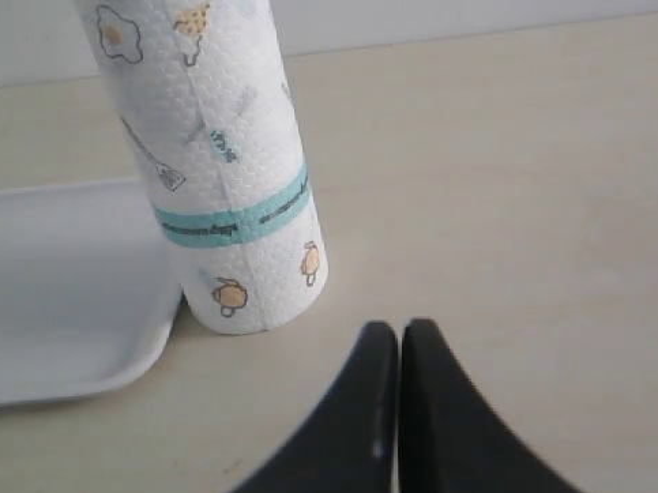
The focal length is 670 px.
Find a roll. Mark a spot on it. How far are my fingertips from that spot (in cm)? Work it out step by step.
Where the fingertips would meet: at (400, 368), depth: about 12.0 cm
Roll: at (195, 109), depth: about 29.7 cm
Ahead = object depth - fingertip depth = 29.7 - 12.0 = 17.7 cm
Right of the fingertips: about -9.1 cm
Down from the fingertips: about -6.8 cm
Total distance = sqrt(ahead^2 + right^2 + down^2) = sqrt(17.7^2 + (-9.1)^2 + (-6.8)^2) = 21.0 cm
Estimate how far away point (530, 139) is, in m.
0.511
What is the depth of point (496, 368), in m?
0.335
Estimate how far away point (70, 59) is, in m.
0.693
